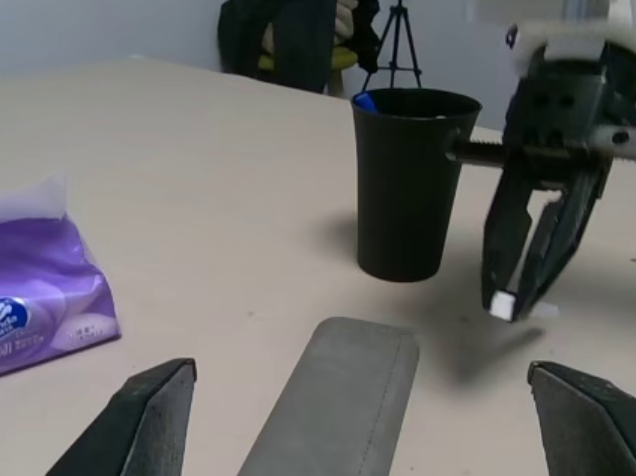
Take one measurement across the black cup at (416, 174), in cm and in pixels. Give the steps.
Real size ~ 13.1 cm
Edge pixels: (416, 89), (416, 280)
Size in the image = 280 - 89 = 191 px
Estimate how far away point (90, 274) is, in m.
0.320
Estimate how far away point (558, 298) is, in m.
0.390
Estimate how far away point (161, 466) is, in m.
0.099
